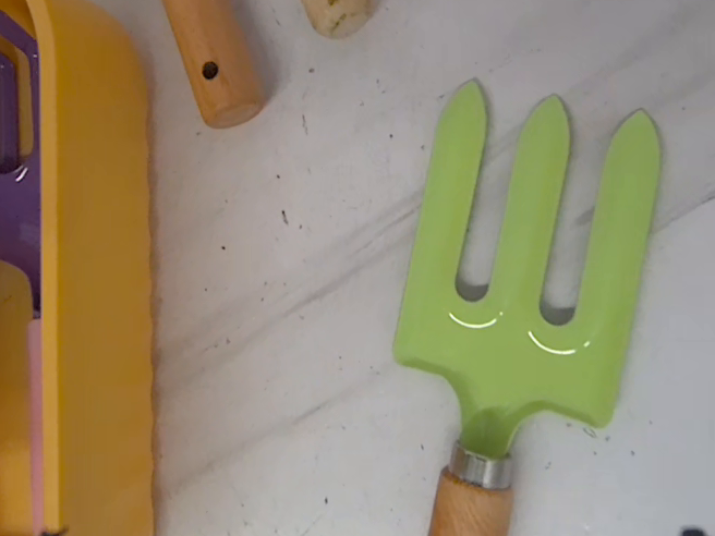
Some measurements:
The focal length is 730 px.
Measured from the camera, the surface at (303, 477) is 26.6 cm away.
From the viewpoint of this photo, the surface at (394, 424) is 25.3 cm away.
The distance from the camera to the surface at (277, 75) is 25.9 cm.
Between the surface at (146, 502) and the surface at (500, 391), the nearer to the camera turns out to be the surface at (500, 391).
